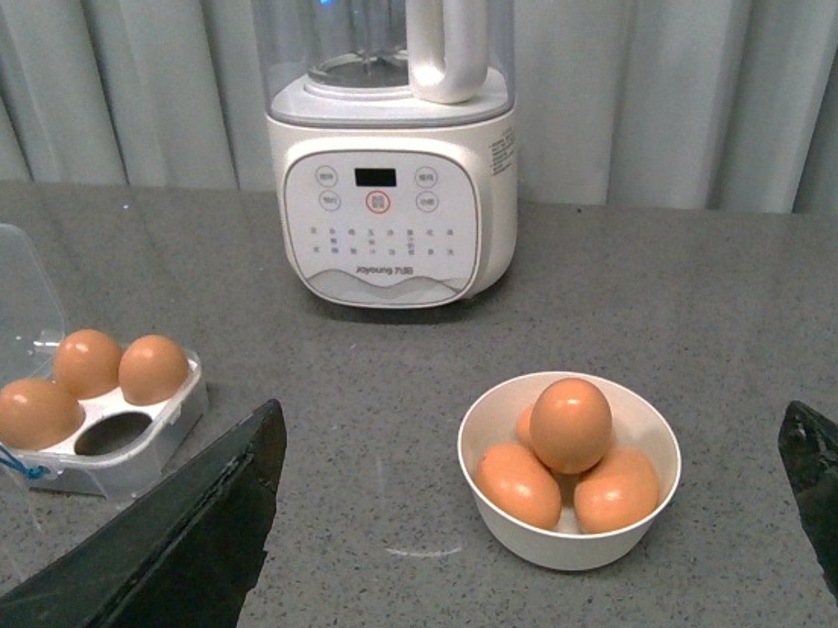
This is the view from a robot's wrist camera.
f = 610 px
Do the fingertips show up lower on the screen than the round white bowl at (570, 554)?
no
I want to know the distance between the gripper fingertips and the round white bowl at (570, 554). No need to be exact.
0.23 m
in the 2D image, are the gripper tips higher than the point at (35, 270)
no
